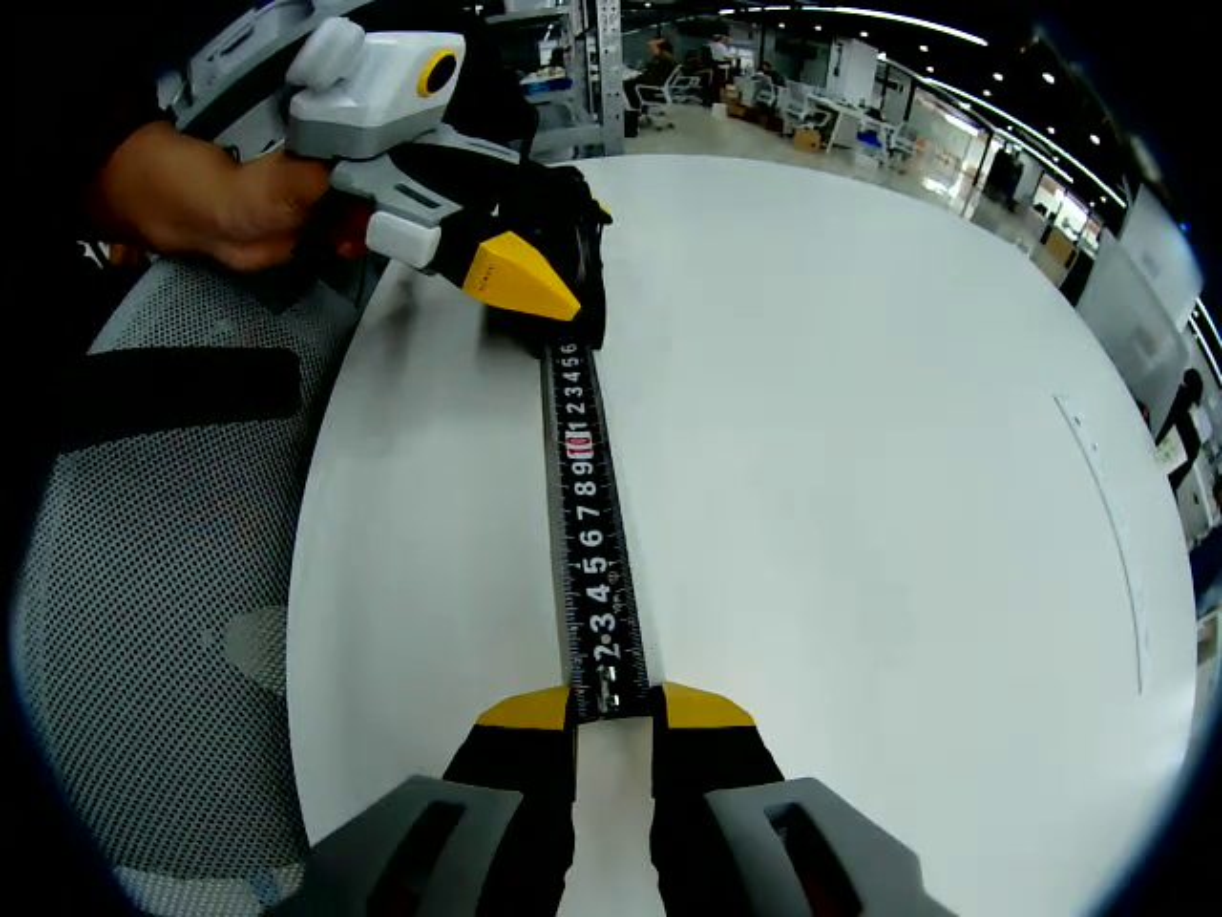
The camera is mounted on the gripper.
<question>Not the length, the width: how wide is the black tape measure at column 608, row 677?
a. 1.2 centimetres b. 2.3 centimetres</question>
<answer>b</answer>
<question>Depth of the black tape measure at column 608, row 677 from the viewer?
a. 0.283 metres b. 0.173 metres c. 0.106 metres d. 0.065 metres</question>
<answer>c</answer>
